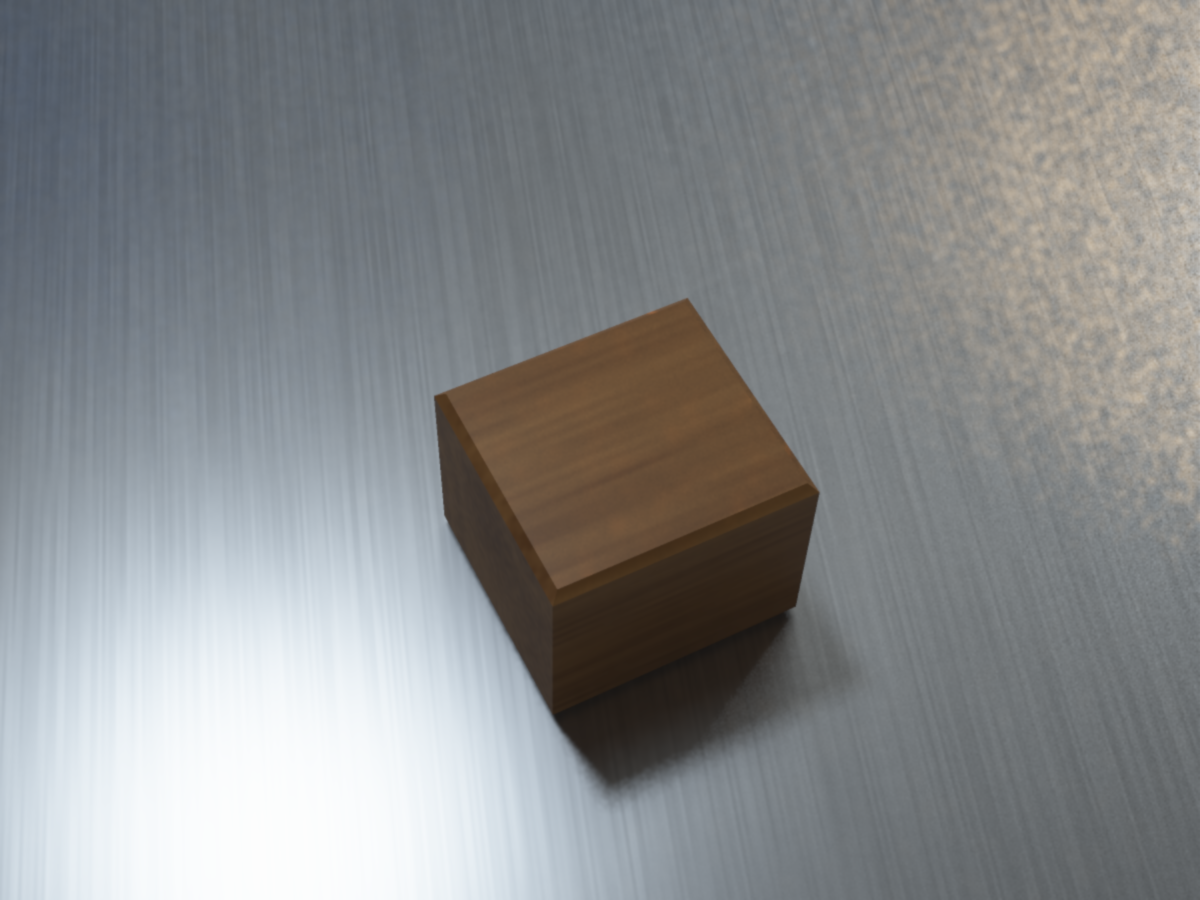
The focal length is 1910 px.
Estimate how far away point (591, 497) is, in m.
0.258
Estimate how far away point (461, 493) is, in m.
0.276
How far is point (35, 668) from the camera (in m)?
0.279
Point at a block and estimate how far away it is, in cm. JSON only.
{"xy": [623, 501], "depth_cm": 25.7}
